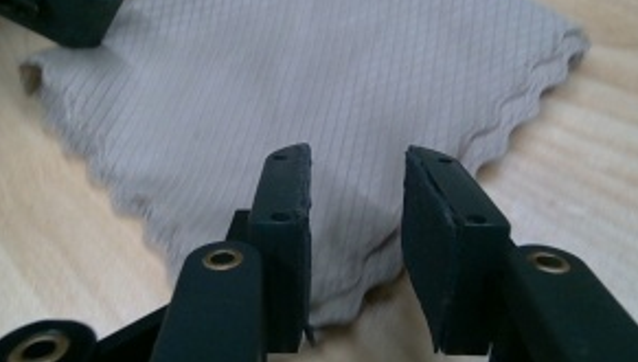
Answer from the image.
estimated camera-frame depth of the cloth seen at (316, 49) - 0.142 m
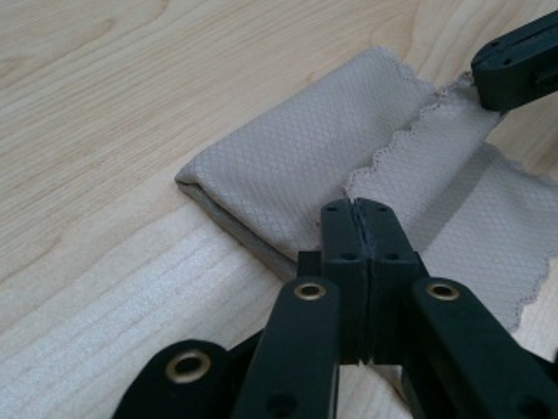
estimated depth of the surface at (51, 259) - 0.139 m
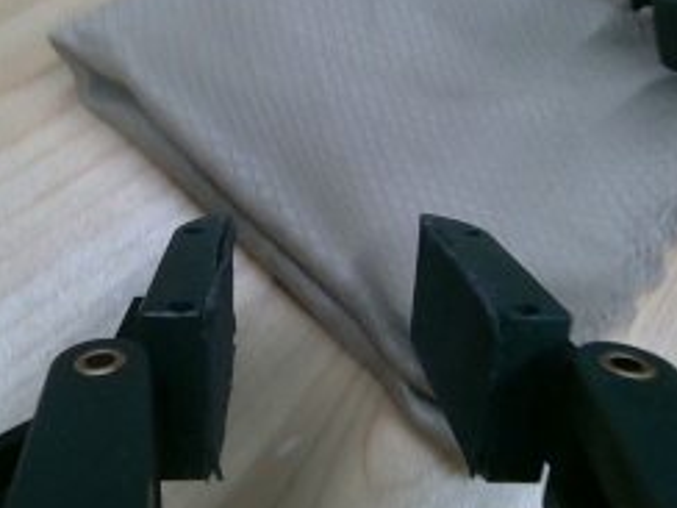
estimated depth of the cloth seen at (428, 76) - 0.148 m
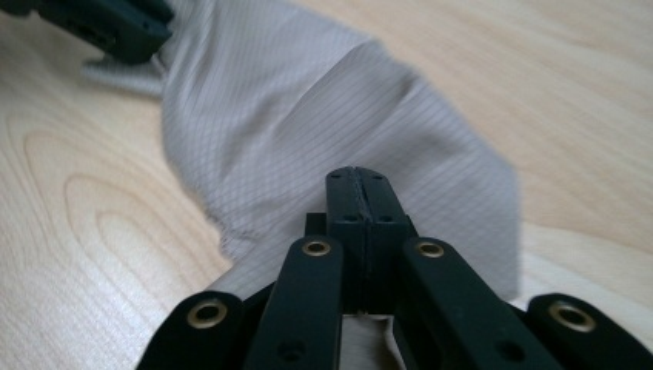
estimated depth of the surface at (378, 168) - 0.108 m
